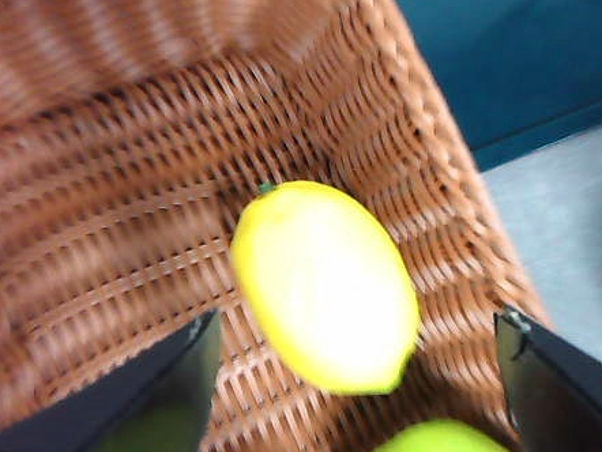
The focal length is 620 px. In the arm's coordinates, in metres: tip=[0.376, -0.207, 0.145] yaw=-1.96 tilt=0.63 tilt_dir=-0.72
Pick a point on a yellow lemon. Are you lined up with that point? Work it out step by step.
Yellow lemon: at (324, 286)
Going straight down, the gripper lands at: (313, 336)
Offset right in the picture ~ 0.003 m
Offset up in the picture ~ 0.015 m
Picture right, in the arm's axes = (cos(yaw), sin(yaw)) = (cos(-1.96), sin(-1.96)) = (-0.379, -0.925)
Picture up, in the arm's axes = (-sin(yaw), cos(yaw)) = (0.925, -0.379)
Move = offset right * picture right + offset up * picture up = 0.003 * (-0.379, -0.925) + 0.015 * (0.925, -0.379) = (0.013, -0.008) m
Target = tip + move = (0.376, -0.207) + (0.013, -0.008) = (0.389, -0.215) m
Distance to move = sqrt(0.013**2 + (-0.008)**2) = 0.015 m
Lined up (within 0.02 m)? 0.015 < 0.02, so yes
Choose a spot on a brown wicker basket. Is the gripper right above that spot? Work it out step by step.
Brown wicker basket: at (120, 121)
Going straight down, the gripper lands at: (313, 336)
Offset right in the picture ~ -0.069 m
Offset up in the picture ~ 0.085 m
Picture right, in the arm's axes = (cos(yaw), sin(yaw)) = (cos(-1.96), sin(-1.96)) = (-0.379, -0.925)
Picture up, in the arm's axes = (-sin(yaw), cos(yaw)) = (0.925, -0.379)
Move = offset right * picture right + offset up * picture up = -0.069 * (-0.379, -0.925) + 0.085 * (0.925, -0.379) = (0.105, 0.032) m
Target = tip + move = (0.376, -0.207) + (0.105, 0.032) = (0.481, -0.175) m
Distance to move = sqrt(0.105**2 + 0.032**2) = 0.110 m
Lined up (within 0.02 m)? 0.110 >= 0.02, so no
